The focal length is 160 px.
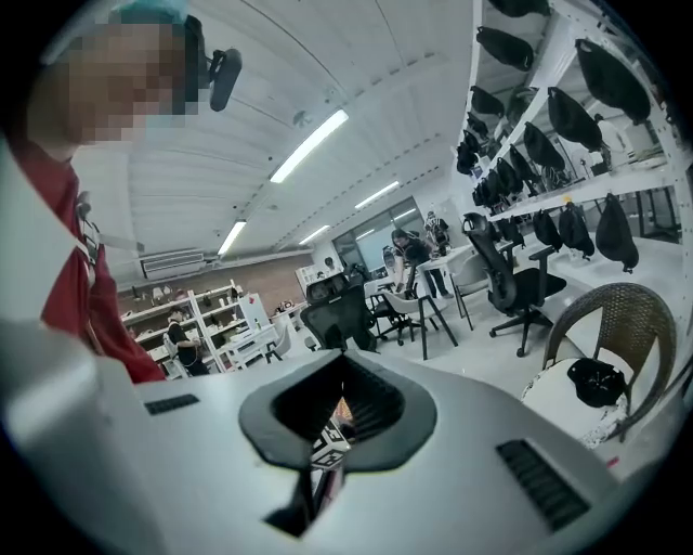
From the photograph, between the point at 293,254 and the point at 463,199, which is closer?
the point at 463,199

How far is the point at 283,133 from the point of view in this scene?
1.55 m

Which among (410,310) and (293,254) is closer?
(410,310)

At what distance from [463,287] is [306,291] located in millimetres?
1562

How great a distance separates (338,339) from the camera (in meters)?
1.27

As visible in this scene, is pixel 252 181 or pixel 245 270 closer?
pixel 252 181

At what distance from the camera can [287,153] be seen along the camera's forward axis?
189.3cm

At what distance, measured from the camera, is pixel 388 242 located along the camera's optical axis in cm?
444.7

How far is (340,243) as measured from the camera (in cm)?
459.3

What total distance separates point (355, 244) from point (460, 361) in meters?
3.77

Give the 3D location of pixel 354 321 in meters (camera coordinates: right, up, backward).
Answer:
(0.071, -0.414, -1.302)

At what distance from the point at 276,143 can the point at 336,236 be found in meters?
3.24

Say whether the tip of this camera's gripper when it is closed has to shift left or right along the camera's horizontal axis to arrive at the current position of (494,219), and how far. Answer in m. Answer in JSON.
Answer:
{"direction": "right", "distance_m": 1.650}

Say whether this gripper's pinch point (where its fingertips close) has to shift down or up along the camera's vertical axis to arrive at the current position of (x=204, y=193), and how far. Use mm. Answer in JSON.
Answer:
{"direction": "up", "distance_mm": 1162}

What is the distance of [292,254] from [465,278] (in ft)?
15.63

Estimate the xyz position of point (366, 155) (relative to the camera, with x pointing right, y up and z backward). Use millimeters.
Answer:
(376, 2110, -2620)

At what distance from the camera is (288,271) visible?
5.14 metres

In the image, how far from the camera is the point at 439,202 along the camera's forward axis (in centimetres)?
406.5

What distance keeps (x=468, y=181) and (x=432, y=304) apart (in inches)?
167.95

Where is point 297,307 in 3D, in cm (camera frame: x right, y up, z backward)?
(-152.5, -114.1, -492.9)

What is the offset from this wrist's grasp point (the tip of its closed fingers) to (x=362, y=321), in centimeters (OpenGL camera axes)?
(14.6, -37.9, -125.0)

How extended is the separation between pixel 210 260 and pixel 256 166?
108.30 inches

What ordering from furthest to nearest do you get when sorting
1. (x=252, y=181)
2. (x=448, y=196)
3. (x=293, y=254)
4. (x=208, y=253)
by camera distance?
(x=293, y=254) > (x=448, y=196) > (x=208, y=253) > (x=252, y=181)

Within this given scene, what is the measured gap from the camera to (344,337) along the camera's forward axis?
126.4cm

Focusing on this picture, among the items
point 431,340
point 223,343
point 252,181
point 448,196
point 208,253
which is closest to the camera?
point 431,340

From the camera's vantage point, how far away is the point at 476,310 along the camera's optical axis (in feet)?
5.76

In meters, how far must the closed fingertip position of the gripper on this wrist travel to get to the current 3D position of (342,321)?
1.20
